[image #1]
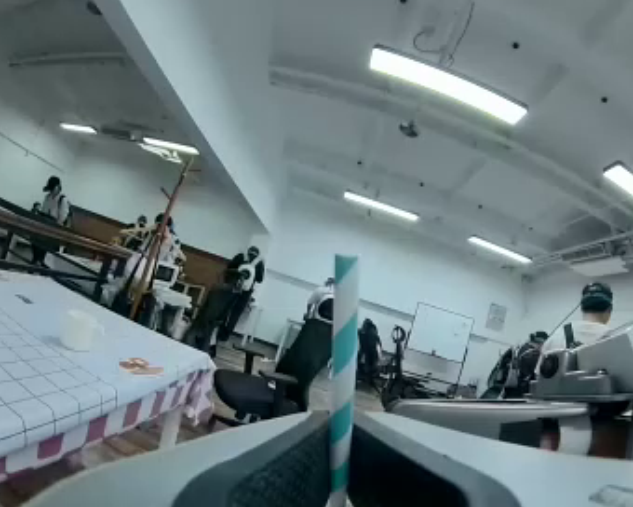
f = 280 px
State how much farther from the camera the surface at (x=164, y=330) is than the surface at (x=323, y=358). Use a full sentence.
Behind the surface at (x=323, y=358), at a greater camera distance, sits the surface at (x=164, y=330), by 33 centimetres.
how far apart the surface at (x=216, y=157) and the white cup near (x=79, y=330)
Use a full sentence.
The straight-line distance between the surface at (x=216, y=157) and the white cup near (x=79, y=330) is 236 centimetres.
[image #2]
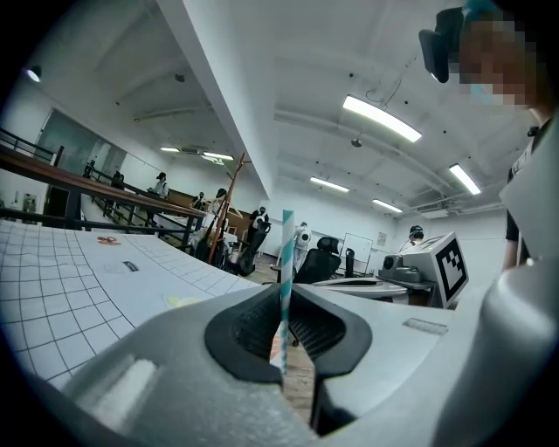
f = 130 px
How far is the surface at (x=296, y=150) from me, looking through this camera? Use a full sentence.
The z-distance from the camera to the surface at (x=296, y=150) is 348 centimetres.
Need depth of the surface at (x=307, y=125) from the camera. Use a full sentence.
The estimated depth of the surface at (x=307, y=125) from the camera is 238 centimetres.
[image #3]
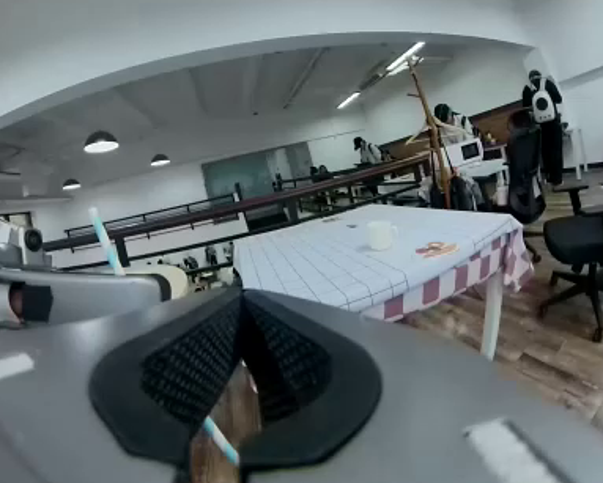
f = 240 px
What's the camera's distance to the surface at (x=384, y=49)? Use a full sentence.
Along the camera's viewing axis, the surface at (x=384, y=49) is 397 centimetres out.
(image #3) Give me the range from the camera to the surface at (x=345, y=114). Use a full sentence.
The z-distance from the camera to the surface at (x=345, y=114) is 607 centimetres.
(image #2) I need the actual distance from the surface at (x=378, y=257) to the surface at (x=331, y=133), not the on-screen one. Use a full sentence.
The estimated distance from the surface at (x=331, y=133) to the surface at (x=378, y=257) is 494 centimetres.
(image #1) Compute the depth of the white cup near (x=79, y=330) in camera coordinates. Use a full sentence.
The camera sees the white cup near (x=79, y=330) at a depth of 60 centimetres.
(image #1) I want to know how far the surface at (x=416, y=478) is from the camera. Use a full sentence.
The distance between the lens and the surface at (x=416, y=478) is 6 centimetres.
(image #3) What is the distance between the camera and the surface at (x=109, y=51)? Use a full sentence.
The z-distance from the camera to the surface at (x=109, y=51) is 97 centimetres.
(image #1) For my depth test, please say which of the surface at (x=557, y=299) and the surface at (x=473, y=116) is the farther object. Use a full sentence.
Comparing how far the surface at (x=557, y=299) and the surface at (x=473, y=116) are from the camera, the farther is the surface at (x=557, y=299).
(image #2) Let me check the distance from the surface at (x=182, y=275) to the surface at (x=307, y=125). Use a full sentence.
From the surface at (x=182, y=275) to the surface at (x=307, y=125) it is 310 centimetres.
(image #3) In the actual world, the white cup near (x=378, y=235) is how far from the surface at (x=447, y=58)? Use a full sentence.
Going straight from the white cup near (x=378, y=235) to the surface at (x=447, y=58) covers 534 centimetres.
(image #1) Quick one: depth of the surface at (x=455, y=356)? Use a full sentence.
Measured from the camera, the surface at (x=455, y=356) is 472 centimetres away.
